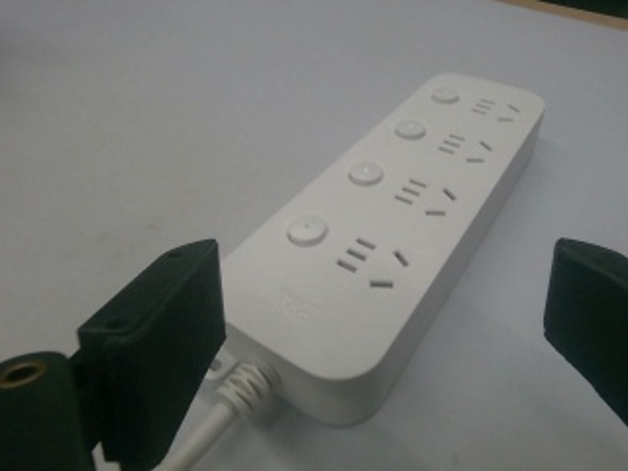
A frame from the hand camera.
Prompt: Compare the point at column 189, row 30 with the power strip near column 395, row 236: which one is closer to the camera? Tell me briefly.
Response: It looks like the power strip near column 395, row 236 is nearer.

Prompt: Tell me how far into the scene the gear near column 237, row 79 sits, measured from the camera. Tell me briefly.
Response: I don't see any gear in this image.

